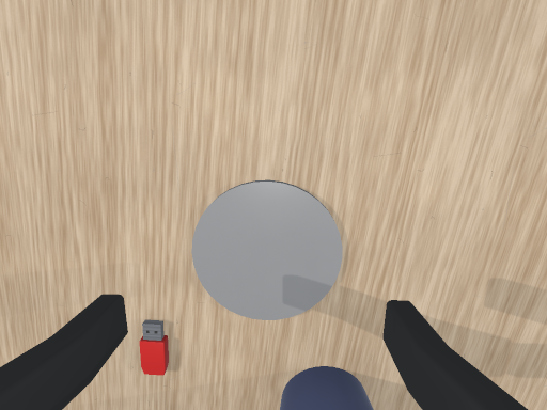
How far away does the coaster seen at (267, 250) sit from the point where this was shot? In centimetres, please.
18.4 cm, roughly.

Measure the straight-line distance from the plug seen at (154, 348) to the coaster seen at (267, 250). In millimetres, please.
roughly 100 mm

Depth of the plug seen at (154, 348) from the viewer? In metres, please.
About 0.201 m.

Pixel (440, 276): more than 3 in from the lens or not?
yep

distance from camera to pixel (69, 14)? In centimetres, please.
15.7 cm, roughly.

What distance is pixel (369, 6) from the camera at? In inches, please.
Somewhere near 6.0 in.

